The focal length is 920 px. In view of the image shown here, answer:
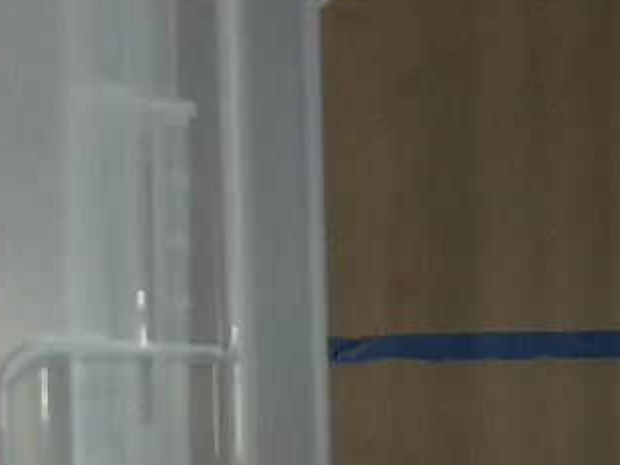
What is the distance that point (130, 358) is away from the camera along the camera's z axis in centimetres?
21.8

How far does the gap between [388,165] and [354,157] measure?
0.013m

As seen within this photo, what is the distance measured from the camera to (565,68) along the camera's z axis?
0.342m

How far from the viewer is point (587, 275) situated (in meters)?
0.342

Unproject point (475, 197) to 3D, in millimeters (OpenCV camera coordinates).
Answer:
(61, -13, 341)

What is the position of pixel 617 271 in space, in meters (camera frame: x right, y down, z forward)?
(0.113, 0.014, 0.342)

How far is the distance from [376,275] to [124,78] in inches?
5.83

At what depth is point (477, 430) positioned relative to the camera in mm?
341

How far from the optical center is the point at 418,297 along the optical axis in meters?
0.341

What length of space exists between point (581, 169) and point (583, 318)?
55 mm

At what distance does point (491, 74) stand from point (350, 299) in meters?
0.096

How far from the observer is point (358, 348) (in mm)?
340

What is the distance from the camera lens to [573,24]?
34.2 centimetres

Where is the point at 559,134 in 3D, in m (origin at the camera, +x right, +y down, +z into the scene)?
(0.091, -0.036, 0.342)

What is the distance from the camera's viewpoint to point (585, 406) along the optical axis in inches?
13.45

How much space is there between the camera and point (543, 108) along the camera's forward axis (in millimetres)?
342
